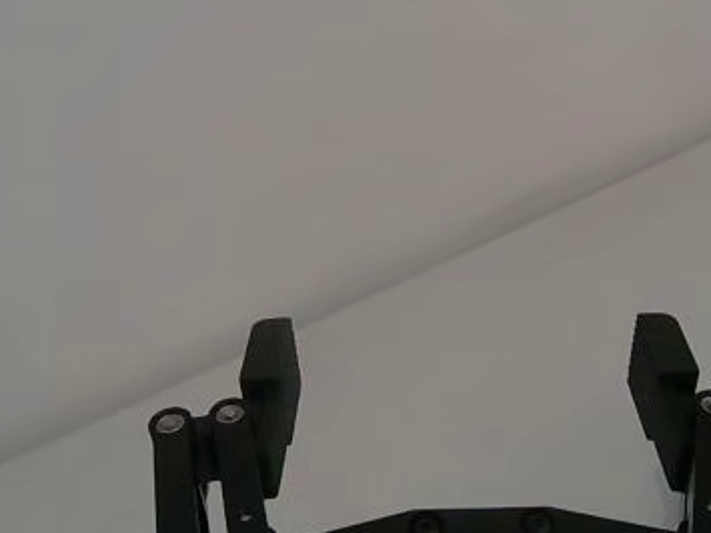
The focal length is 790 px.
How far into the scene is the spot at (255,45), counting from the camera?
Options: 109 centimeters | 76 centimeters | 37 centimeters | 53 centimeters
37 centimeters

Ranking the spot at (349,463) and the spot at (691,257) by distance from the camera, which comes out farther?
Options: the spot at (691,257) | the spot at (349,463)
the spot at (691,257)

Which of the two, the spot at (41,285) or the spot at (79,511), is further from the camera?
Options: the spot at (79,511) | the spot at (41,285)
the spot at (41,285)

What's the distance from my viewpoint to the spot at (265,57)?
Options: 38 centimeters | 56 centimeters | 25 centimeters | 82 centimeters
38 centimeters

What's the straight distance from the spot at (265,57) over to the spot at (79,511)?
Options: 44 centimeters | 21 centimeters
21 centimeters

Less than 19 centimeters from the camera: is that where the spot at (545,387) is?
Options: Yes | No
No

